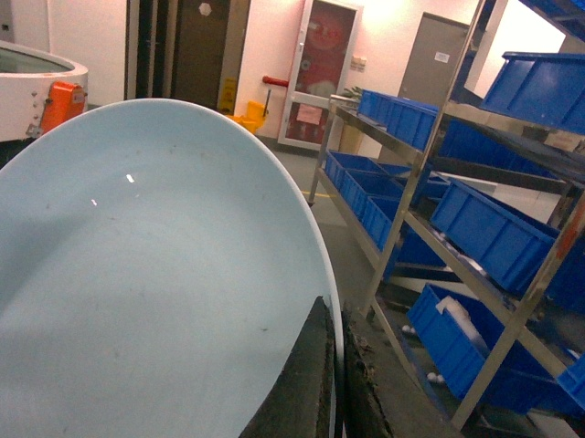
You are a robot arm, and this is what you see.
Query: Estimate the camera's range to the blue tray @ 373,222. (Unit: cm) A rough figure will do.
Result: 187
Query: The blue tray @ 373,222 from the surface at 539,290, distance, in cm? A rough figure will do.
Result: 107
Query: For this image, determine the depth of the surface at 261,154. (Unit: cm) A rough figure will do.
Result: 11
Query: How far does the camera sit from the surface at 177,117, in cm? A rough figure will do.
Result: 13
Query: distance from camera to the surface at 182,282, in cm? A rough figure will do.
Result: 13
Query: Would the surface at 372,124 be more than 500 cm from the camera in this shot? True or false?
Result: False
